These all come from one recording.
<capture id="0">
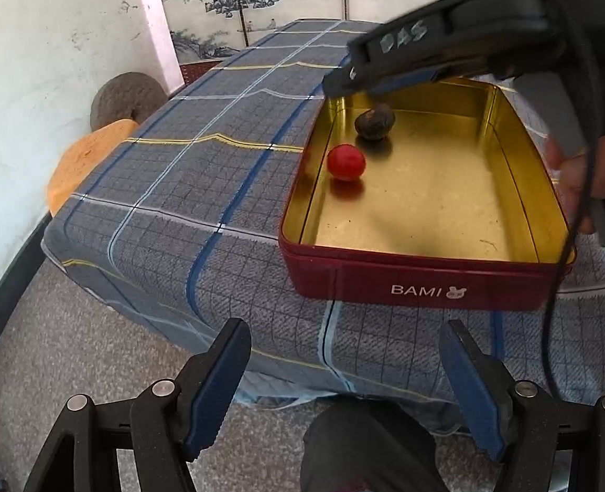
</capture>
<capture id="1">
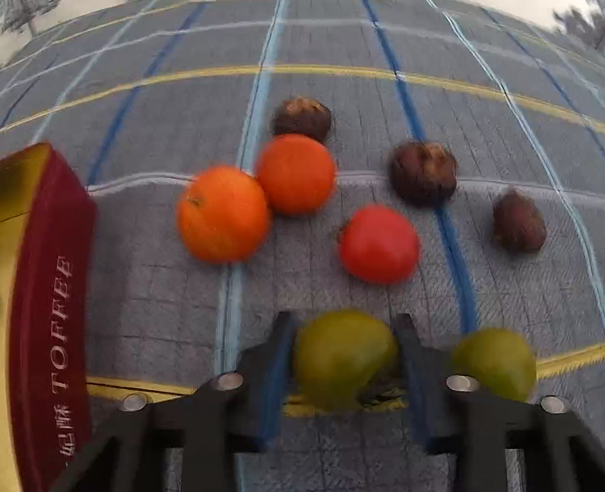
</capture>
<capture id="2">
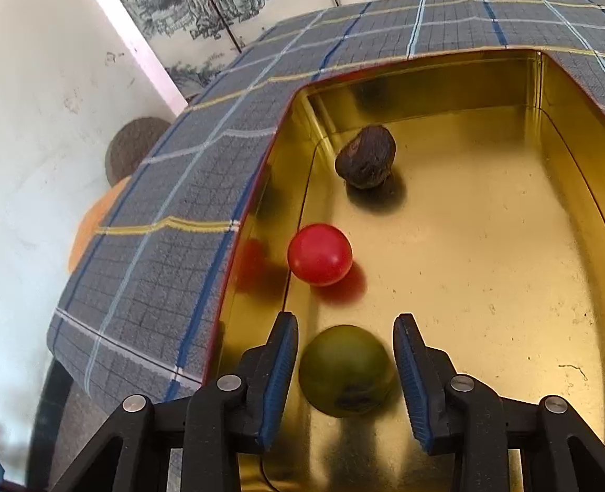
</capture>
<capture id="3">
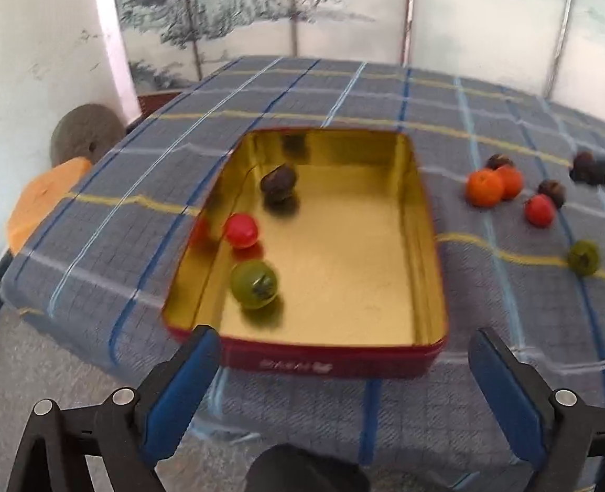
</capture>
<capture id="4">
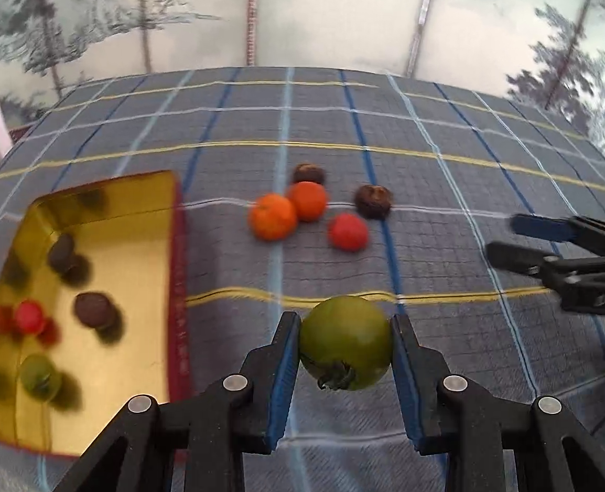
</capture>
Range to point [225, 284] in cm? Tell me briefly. Close to 24.9 cm.
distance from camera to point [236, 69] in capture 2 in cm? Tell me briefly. 46.7 cm, roughly.
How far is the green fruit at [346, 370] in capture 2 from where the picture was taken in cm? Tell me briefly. It's 10.1 cm away.
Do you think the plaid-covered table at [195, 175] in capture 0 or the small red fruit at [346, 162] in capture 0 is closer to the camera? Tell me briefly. The small red fruit is nearer.
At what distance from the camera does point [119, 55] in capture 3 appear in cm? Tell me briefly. Approximately 131.2 cm.
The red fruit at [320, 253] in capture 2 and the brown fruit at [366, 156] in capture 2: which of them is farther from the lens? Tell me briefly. The brown fruit, by depth.
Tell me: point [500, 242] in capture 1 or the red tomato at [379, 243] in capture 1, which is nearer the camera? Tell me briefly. Looks like the red tomato at [379, 243] in capture 1.
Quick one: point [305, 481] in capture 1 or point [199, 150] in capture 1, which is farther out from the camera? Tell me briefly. Farther: point [199, 150] in capture 1
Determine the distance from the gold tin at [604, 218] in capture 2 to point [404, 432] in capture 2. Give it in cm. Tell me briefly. Around 14.3 cm, point to point.
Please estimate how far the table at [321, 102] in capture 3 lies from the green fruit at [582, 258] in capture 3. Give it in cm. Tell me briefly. About 42.9 cm.
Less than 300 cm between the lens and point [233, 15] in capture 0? yes
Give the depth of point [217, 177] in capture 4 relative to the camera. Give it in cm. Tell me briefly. Roughly 34.3 cm.
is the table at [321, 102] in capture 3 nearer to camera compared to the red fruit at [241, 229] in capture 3 no
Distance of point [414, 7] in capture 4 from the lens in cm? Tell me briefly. I'd estimate 70.0 cm.
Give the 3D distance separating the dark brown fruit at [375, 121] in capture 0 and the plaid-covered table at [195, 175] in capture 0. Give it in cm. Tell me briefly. Straight line: 17.9 cm.
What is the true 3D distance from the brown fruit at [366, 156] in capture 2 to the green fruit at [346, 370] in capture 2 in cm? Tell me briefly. Close to 11.9 cm.
